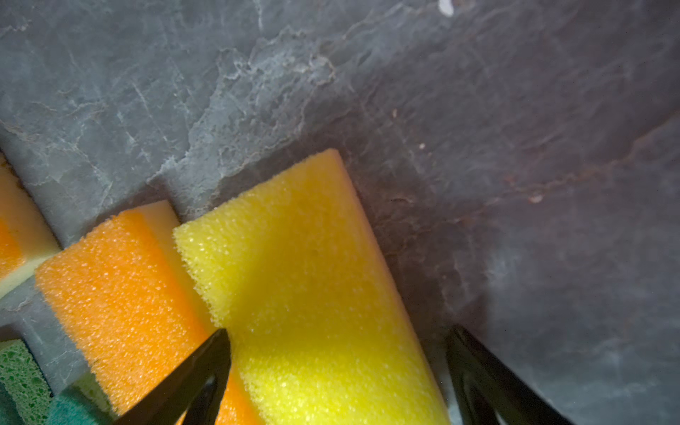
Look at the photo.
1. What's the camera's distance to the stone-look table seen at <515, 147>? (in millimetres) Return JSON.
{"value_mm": 78}
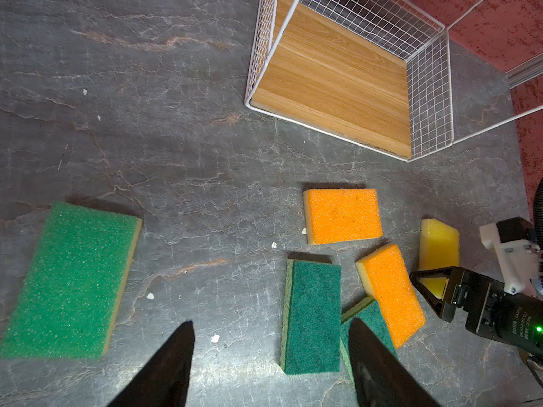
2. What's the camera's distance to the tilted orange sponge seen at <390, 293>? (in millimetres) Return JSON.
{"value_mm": 324}
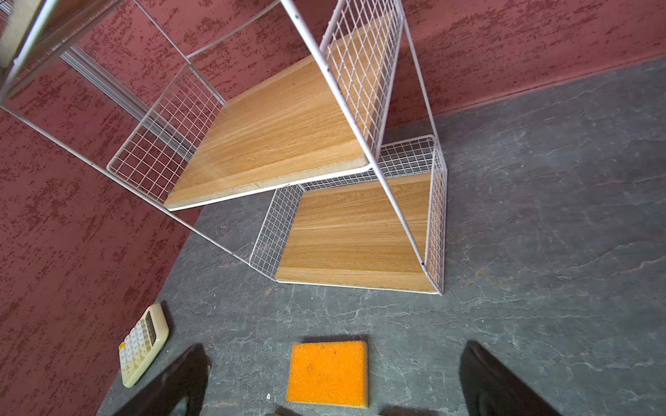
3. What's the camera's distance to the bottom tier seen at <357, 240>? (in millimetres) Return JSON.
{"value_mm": 448}
